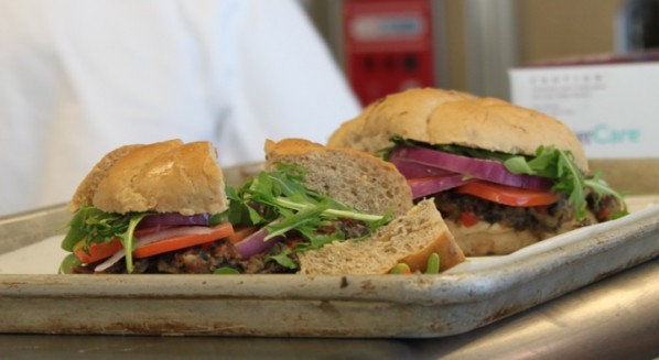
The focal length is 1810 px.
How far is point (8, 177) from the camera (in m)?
1.185
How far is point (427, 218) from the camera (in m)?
0.746
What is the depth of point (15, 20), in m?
1.166
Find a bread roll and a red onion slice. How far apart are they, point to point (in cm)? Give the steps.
Bread roll: pixel (455, 126), depth ~ 88.1 cm
Red onion slice: pixel (470, 167), depth ~ 87.8 cm
Difference in the image plane ~ 2.1 cm
Depth difference = 88.1 - 87.8 = 0.3 cm
Total distance = sqrt(difference in the image plane**2 + depth difference**2) = sqrt(2.1**2 + 0.3**2) = 2.1 cm
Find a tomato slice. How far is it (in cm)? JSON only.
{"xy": [508, 194], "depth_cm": 87.8}
